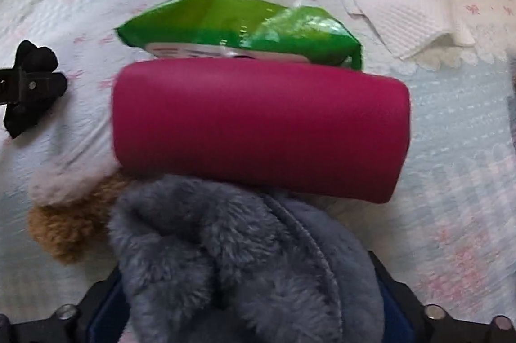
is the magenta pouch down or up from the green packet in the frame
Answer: down
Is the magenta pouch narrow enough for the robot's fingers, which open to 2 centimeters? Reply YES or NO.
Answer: NO.
